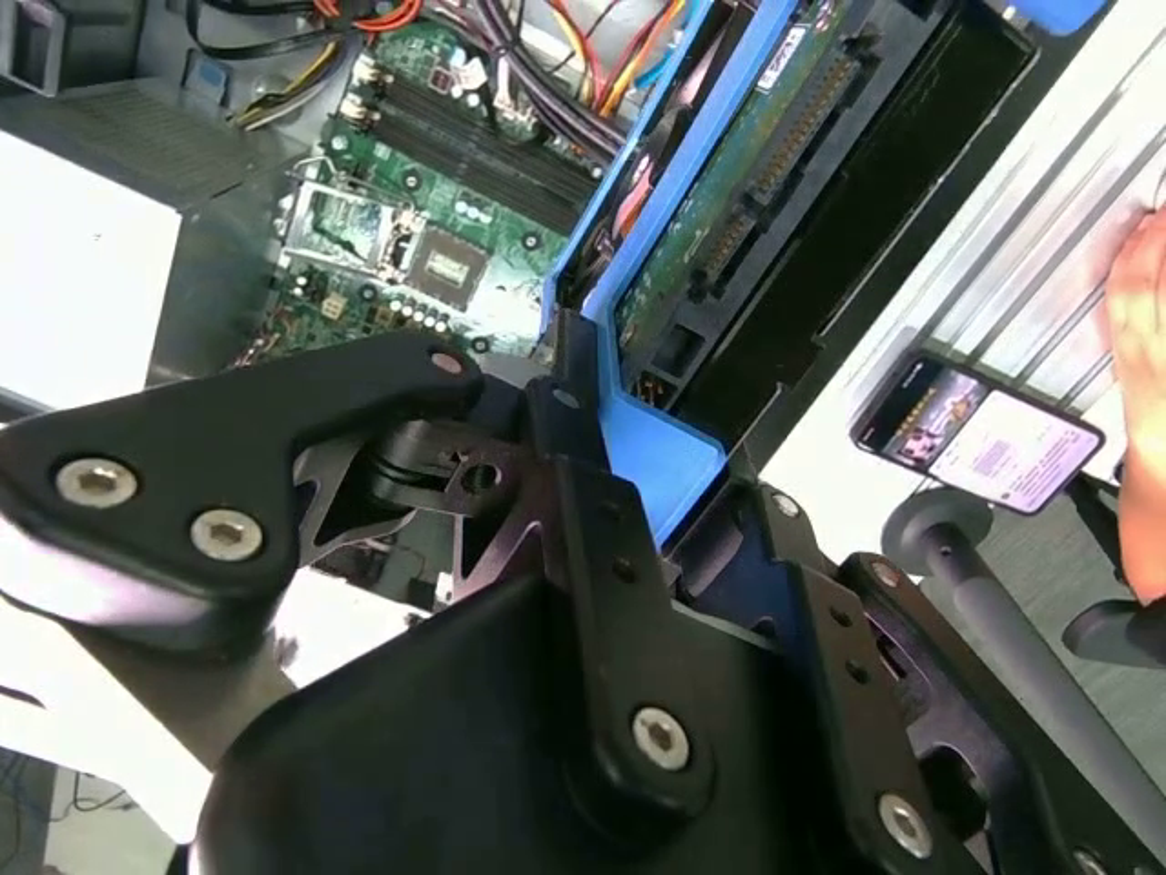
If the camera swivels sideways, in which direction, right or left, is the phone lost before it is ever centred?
left
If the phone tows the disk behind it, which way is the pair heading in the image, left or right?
right
